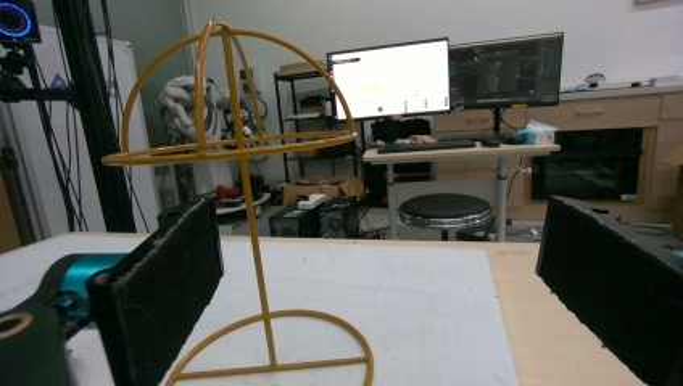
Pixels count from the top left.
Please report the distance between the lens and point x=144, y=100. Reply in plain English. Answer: It's 8.8 ft away.
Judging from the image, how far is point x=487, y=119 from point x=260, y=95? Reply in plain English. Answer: Just about 7.3 ft.
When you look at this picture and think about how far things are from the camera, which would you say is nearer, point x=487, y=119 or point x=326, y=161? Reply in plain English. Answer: Point x=487, y=119, I think.
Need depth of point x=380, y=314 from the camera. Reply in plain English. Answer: 1.1 ft.
